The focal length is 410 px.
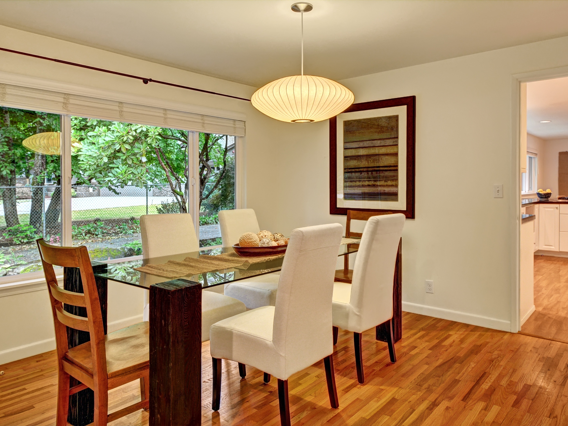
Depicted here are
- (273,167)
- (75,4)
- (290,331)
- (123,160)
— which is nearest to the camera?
(290,331)

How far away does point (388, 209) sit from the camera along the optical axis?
3.91 metres

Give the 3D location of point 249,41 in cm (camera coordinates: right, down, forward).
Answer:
(-25, -127, 306)

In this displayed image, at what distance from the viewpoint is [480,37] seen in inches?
117

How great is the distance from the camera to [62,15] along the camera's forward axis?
104 inches

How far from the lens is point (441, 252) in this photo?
11.9 ft

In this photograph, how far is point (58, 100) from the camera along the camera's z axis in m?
3.03

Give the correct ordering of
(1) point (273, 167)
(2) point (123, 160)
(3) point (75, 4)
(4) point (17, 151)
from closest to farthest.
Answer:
(3) point (75, 4) < (4) point (17, 151) < (2) point (123, 160) < (1) point (273, 167)

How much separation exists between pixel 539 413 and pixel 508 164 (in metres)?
1.89

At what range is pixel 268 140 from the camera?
468 centimetres

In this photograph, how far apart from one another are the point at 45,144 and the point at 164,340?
2.17 meters

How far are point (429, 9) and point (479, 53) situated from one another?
1.10 metres

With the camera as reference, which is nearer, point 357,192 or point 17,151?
point 17,151

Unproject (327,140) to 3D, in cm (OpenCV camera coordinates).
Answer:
(47, -77, 433)

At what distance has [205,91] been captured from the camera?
3932 millimetres

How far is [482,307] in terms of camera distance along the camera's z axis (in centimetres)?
340

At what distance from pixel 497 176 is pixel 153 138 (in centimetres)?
296

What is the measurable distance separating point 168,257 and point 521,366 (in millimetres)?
2366

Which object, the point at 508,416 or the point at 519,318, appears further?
the point at 519,318

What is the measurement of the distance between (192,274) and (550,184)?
380 inches

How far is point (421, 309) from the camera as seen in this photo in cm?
375

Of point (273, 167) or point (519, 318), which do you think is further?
point (273, 167)

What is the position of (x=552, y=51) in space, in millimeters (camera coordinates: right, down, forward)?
(2001, -1207, 3000)
